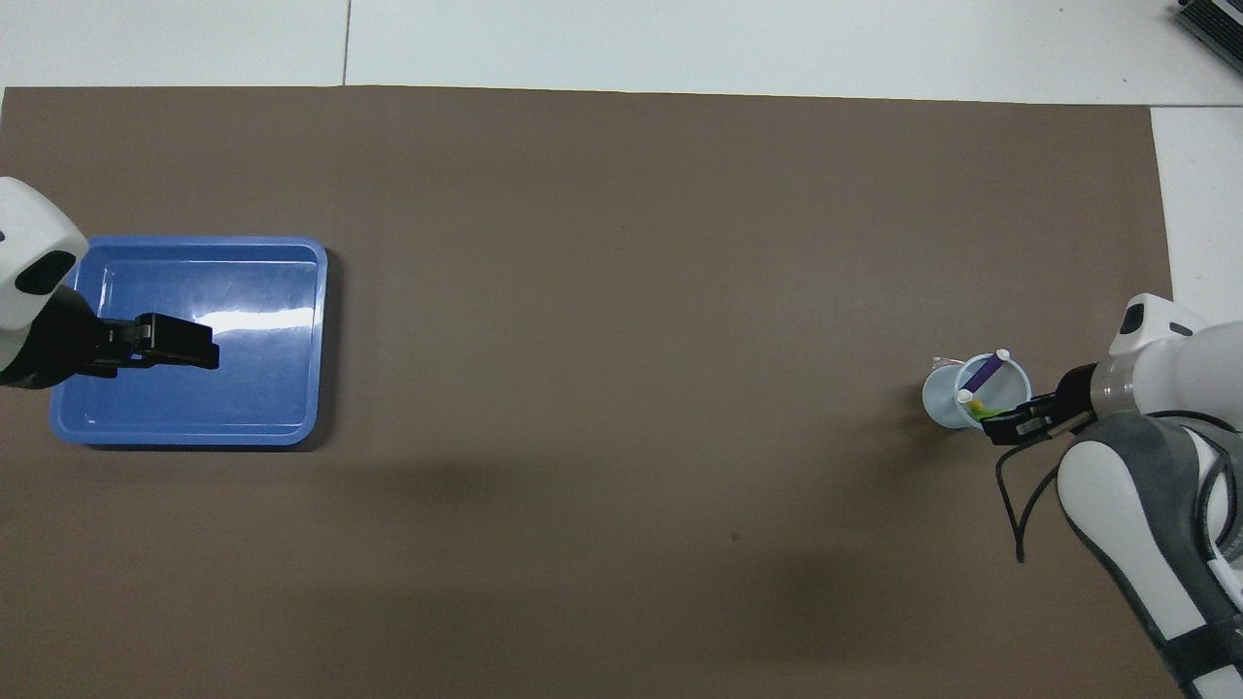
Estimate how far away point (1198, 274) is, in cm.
90.0
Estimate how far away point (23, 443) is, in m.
0.85
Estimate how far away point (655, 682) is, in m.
0.82
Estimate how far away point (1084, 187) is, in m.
0.93
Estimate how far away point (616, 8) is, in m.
0.96
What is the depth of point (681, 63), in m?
0.94
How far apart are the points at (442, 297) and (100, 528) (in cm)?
51.3
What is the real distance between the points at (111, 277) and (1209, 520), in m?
1.17
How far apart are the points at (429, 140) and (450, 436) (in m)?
0.41
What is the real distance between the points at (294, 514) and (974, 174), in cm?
101.6
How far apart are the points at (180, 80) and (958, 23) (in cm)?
110.9
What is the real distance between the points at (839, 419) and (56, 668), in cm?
102.4
